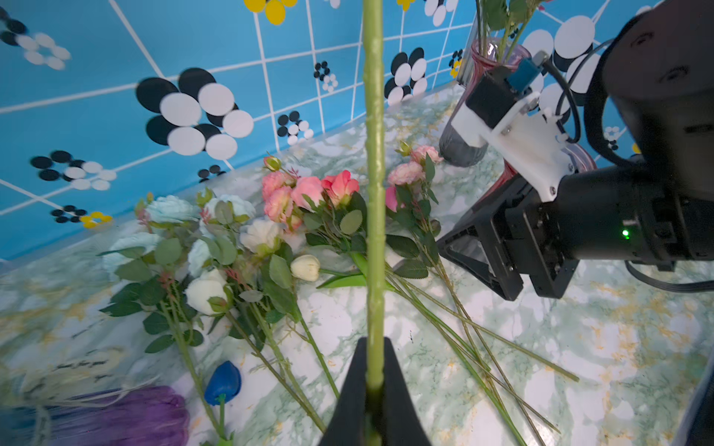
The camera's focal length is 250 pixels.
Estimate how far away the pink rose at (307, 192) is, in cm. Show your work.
Actual span ≈ 5.2 cm
Endpoints: (291, 194), (323, 192)
Span in pixels = √((323 − 291)² + (194 − 192)²) = 32 px
Depth = focal length × actual span / span in pixels = 250 × 5.2 / 32 = 40.6 cm
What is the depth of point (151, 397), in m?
0.267
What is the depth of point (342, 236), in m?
0.413
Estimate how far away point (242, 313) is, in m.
0.347
